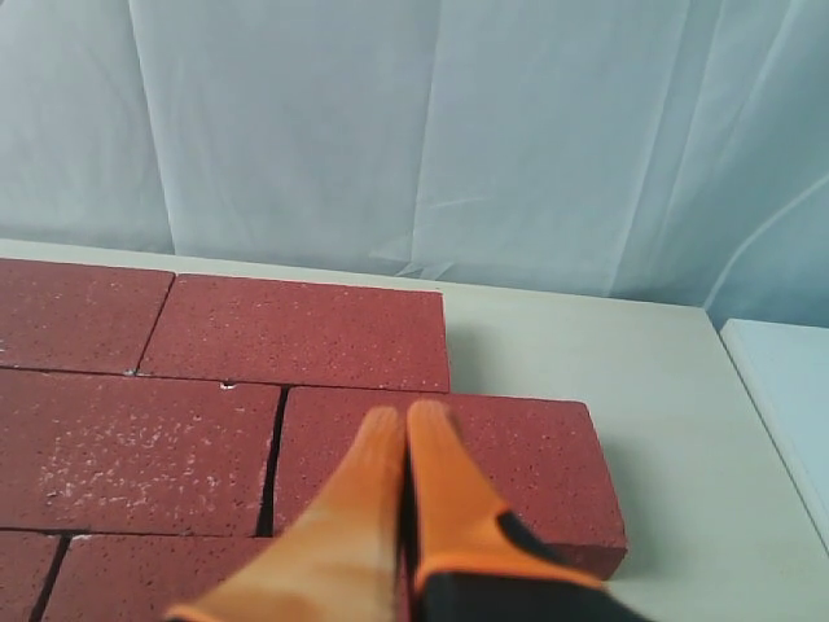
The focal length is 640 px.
Expressed in the hand's own frame, the displacement to the thin dark joint @ (273, 456) is 9.2 cm to the left, 19.6 cm down and 27.5 cm forward.
Measured left/right from the fingertips, the end brick @ (517, 449) sits 8.1 cm to the right.
The forward distance from the fingertips along the tool axis to the end brick @ (517, 449) is 29.3 cm.
